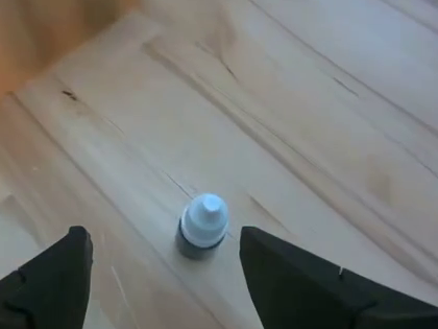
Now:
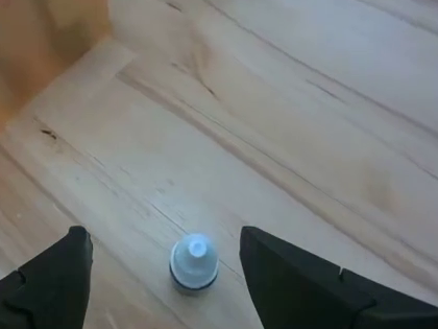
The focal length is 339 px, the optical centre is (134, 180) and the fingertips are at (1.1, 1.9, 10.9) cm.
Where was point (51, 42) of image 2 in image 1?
[83, 5]
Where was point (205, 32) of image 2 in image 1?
[231, 16]
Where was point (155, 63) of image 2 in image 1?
[179, 39]
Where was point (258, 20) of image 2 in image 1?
[283, 9]
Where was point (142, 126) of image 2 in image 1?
[161, 98]
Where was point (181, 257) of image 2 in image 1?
[195, 211]
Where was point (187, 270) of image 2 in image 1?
[198, 226]
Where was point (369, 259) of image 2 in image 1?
[363, 241]
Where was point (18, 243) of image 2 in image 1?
[31, 195]
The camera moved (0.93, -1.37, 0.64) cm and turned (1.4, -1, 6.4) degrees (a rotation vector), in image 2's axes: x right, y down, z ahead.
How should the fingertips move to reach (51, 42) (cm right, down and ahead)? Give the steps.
In image 1: (83, 5)
Lens distortion: small
Corrected for the turn = (83, 5) rotated by (-1.4, 1, -6.4) degrees = (71, 22)
Parallax in x = 71 − 51 = 20 px
Pixels from centre = 71 − 134 = -63 px
Depth = (focal length × move right − pixels from centre × move ahead) ÷ parallax = (339 × 0.93 − (-63) × 0.64) ÷ 20 = (315.27 − (-40.32)) ÷ 20 = 355.59 ÷ 20 = 17.8 cm
Right of the camera = (x − centre x) × depth ÷ focal length = (51 − 134) × 17.8 ÷ 339 = -4.4 cm
Down from the camera = (y − centre y) × depth ÷ focal length = (42 − 180) × 17.8 ÷ 339 = -7.2 cm
Offset = (right, down, depth) − fingertips = (-4.4, -7.2, 17.8) − (1.1, 1.9, 10.9) = (-5.5, -9.1, 6.9) cm
Between the fingers? no
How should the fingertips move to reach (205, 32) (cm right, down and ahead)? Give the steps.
In image 1: (231, 16)
Lens distortion: small
Corrected for the turn = (231, 16) rotated by (-1.4, 1, -6.4) degrees = (218, 15)
Parallax in y = 15 − 32 = -17 px
Pixels from centre = 15 − 180 = -165 px
Depth = (focal length × move down − pixels from centre × move ahead) ÷ parallax = (339 × (-1.37) − (-165) × 0.64) ÷ (-17) = (-464.43 − (-105.6)) ÷ (-17) = -358.83 ÷ (-17) = 21.1 cm
Right of the camera = (x − centre x) × depth ÷ focal length = (205 − 134) × 21.1 ÷ 339 = 4.4 cm
Down from the camera = (y − centre y) × depth ÷ focal length = (32 − 180) × 21.1 ÷ 339 = -9.2 cm
Offset = (right, down, depth) − fingertips = (4.4, -9.2, 21.1) − (1.1, 1.9, 10.9) = (3.3, -11.1, 10.2) cm
Between the fingers? no
